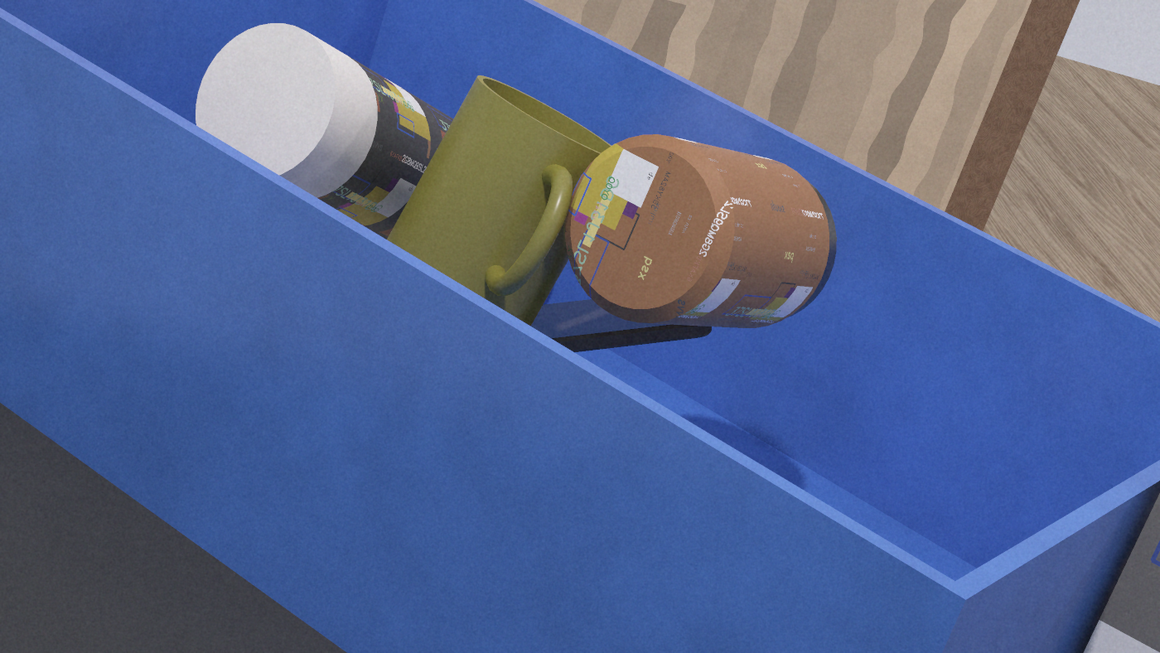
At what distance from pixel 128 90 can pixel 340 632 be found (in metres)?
0.251

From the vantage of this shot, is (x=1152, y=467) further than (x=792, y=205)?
No

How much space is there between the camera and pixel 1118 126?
5.443 meters

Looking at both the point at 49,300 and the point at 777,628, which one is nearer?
the point at 777,628

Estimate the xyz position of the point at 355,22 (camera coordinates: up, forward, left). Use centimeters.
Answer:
(18.5, 133.7, 13.7)

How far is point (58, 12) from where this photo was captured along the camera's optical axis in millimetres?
1130

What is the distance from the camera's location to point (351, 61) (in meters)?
1.045

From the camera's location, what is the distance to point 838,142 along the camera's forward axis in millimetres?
1679

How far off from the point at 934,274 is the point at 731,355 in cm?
13.7

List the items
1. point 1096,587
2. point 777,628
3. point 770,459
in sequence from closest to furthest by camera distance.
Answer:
1. point 777,628
2. point 1096,587
3. point 770,459

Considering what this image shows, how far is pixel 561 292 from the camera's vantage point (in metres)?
1.314

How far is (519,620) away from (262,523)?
0.447 ft

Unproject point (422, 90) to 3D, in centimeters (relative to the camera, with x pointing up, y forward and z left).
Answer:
(14.5, 134.9, 9.6)

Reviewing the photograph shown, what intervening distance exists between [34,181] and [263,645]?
0.789ft

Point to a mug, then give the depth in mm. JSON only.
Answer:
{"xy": [500, 197], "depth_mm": 1018}

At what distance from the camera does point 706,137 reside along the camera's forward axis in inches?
48.88

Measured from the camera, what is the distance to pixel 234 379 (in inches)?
36.83

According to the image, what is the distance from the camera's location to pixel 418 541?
0.892 m
